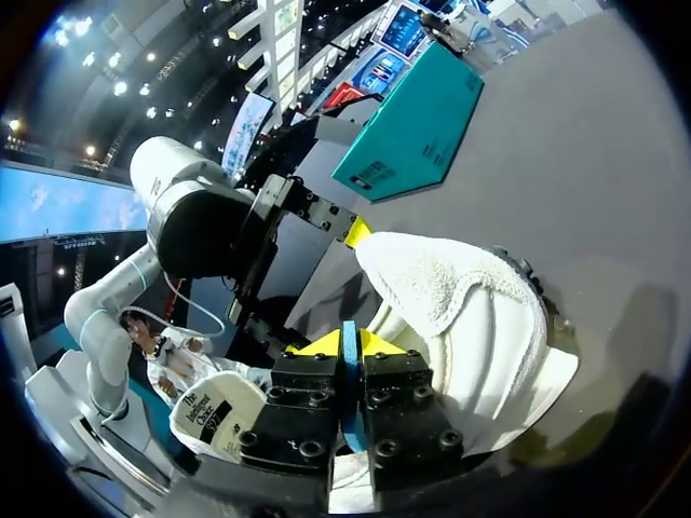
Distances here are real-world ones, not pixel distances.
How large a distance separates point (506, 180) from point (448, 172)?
0.468 feet

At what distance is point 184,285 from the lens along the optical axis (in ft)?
7.89

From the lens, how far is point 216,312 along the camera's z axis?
2.38 m

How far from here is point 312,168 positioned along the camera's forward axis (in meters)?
2.46

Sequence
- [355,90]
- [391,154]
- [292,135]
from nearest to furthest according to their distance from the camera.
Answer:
[391,154] → [292,135] → [355,90]

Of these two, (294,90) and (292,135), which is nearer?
(292,135)

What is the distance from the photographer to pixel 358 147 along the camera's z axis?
36.9 cm

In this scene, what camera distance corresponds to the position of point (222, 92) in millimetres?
4686

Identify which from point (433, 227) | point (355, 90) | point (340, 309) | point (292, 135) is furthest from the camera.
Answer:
point (355, 90)

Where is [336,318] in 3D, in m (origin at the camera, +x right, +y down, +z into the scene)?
(-0.028, 0.135, 0.431)

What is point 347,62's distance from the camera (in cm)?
622.0

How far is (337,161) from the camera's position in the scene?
2.52 m

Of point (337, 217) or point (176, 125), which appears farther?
point (176, 125)

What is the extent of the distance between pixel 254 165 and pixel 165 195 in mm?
2638

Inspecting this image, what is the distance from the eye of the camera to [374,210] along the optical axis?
0.60 metres

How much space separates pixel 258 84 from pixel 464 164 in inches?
305.72

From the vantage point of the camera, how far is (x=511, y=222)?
0.17m

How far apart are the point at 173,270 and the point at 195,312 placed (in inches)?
115.02

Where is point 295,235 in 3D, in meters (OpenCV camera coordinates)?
(-0.614, -0.150, 2.490)

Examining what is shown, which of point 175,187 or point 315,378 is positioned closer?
point 315,378

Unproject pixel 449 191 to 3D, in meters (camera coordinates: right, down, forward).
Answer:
(0.139, -0.081, 0.293)

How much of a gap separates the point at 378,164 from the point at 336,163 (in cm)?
229.9

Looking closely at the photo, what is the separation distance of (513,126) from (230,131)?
7.60m
